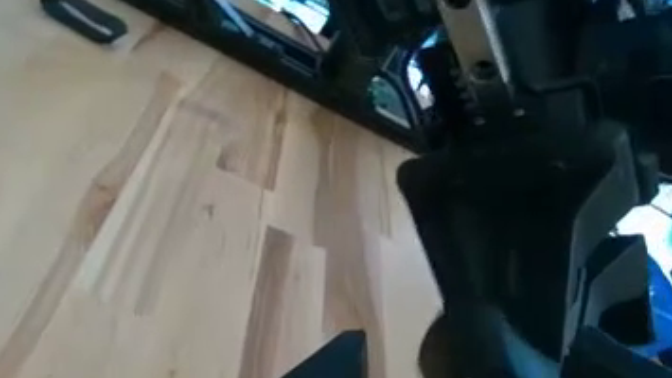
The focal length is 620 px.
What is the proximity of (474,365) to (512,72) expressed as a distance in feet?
0.246

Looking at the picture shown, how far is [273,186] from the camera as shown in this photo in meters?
0.462

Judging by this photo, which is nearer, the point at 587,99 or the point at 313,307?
the point at 587,99

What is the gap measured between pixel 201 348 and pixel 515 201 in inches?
8.15

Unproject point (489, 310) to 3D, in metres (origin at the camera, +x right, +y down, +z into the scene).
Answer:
(0.035, 0.028, 0.137)

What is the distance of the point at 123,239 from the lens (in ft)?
1.141

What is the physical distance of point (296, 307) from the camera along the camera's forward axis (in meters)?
0.370

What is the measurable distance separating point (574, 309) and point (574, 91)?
0.054m

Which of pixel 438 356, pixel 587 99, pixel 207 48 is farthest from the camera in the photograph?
pixel 207 48

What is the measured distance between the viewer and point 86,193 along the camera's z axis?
0.360 meters

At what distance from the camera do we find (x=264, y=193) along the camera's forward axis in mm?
446

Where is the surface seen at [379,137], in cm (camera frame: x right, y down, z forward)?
(4.6, -5.1, 62.8)

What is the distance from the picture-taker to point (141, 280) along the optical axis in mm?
330

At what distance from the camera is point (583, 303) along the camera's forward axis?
0.152m

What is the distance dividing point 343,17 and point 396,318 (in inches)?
11.36

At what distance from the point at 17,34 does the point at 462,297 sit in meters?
0.410

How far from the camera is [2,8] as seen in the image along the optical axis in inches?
18.47

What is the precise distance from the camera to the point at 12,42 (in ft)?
1.447

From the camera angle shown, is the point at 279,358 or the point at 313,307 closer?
the point at 279,358

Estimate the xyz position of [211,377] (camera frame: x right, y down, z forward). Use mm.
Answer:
(-60, 91, 300)

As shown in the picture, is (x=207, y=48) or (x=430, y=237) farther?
(x=207, y=48)

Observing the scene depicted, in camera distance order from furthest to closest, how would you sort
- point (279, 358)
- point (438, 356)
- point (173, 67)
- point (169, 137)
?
point (173, 67)
point (169, 137)
point (279, 358)
point (438, 356)

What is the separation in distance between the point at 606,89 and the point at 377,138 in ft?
1.482
